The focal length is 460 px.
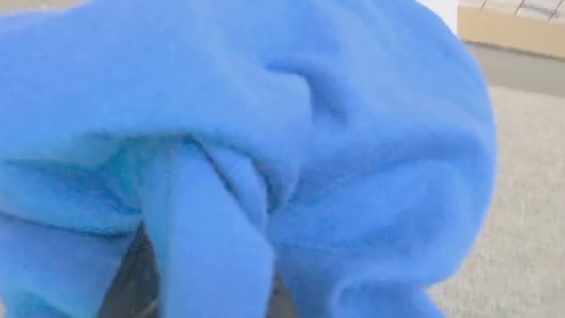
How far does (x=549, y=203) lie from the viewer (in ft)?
0.796

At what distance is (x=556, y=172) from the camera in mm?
255

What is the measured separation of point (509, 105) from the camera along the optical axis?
280 millimetres

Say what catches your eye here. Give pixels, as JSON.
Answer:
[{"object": "garment", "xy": [228, 108]}]

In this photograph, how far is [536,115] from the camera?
10.88 inches

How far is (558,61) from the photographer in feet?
2.402

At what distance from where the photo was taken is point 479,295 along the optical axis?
0.691ft

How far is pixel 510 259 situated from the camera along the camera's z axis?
221 mm
